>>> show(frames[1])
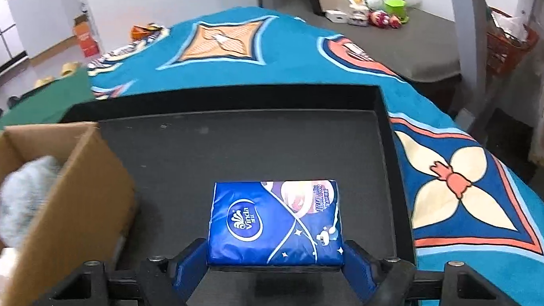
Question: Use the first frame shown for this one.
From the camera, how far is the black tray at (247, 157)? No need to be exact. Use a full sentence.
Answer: The black tray at (247, 157) is at a depth of 28 cm.

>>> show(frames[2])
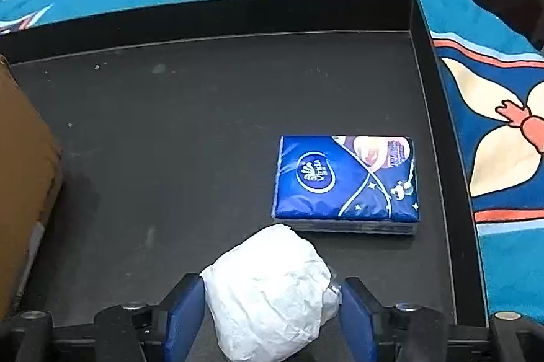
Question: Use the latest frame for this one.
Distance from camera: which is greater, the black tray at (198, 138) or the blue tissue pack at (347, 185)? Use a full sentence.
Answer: Of the two, the black tray at (198, 138) and the blue tissue pack at (347, 185), the farther is the black tray.

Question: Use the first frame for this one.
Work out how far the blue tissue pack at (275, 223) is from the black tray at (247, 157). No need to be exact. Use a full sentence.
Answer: In the real scene, the blue tissue pack at (275, 223) and the black tray at (247, 157) are separated by 15 cm, point to point.

